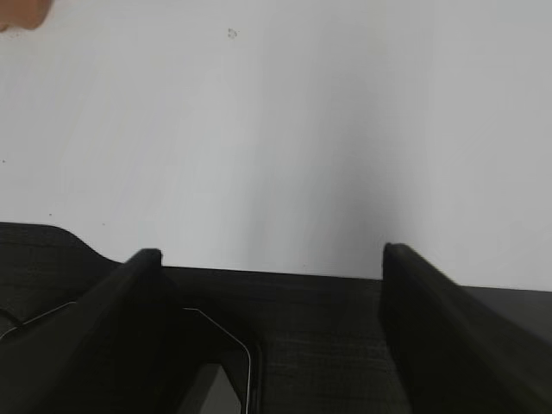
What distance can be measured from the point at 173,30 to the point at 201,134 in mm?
88

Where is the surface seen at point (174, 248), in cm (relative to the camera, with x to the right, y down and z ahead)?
(-7.8, 4.3, 31.8)

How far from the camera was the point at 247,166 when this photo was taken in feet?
1.07

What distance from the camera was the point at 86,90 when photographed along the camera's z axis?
33.6cm

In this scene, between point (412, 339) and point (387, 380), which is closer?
point (412, 339)

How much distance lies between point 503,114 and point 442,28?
82 mm

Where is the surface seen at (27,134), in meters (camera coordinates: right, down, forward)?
(-0.194, -0.044, 0.331)

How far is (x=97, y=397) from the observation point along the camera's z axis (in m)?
0.08

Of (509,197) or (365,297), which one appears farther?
(365,297)

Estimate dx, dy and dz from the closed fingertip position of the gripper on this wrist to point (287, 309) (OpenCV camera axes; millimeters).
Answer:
(22, 224, 775)

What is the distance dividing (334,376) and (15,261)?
706 mm

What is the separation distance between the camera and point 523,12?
0.34 meters

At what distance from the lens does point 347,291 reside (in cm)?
90.8

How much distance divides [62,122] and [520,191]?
1.162ft

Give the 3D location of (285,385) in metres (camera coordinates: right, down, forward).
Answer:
(0.015, 0.403, 0.880)

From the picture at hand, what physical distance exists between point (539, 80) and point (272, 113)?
20.9 cm

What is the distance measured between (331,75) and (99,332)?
0.29 metres

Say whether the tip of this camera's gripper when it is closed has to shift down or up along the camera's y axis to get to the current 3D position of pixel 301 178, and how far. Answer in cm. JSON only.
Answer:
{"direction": "up", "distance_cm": 3.5}

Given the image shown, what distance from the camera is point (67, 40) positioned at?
34.1cm

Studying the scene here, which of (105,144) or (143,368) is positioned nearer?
(143,368)

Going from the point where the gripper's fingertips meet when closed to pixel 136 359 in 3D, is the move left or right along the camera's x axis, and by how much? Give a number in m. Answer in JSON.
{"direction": "left", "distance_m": 0.032}

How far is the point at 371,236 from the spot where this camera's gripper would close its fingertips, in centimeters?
20.9

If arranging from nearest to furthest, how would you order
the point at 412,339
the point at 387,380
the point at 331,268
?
the point at 412,339
the point at 331,268
the point at 387,380

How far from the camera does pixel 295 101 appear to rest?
0.33m

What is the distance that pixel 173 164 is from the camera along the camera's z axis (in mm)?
328

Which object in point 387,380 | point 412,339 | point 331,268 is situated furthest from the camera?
point 387,380

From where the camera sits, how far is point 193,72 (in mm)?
337
